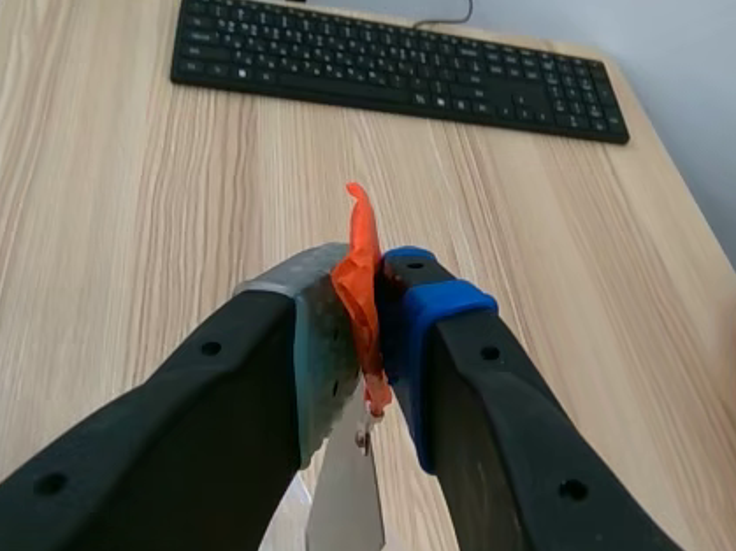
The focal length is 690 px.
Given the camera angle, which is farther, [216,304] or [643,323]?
[643,323]

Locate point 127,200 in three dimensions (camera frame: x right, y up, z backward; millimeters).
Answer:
(-160, 50, -475)

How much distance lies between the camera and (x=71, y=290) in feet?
1.390

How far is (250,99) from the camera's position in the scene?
0.565 m

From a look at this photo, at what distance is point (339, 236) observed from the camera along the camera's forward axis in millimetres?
493

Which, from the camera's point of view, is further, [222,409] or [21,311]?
[21,311]

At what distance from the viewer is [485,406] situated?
0.078 meters

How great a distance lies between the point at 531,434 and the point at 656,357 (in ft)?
1.487

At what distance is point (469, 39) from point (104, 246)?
0.399m

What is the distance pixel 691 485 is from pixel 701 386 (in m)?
0.082

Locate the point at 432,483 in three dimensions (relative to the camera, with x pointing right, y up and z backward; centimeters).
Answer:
(3.7, -11.8, -39.2)

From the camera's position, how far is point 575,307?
19.52 inches

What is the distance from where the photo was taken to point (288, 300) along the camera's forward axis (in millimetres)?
104

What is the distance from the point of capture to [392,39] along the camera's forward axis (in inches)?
24.88

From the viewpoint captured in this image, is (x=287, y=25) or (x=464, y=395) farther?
(x=287, y=25)

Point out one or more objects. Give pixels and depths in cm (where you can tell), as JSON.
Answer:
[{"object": "orange tag", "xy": [362, 285], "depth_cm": 11.6}, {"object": "strip", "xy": [345, 532]}]

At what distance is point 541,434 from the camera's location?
7.3 cm
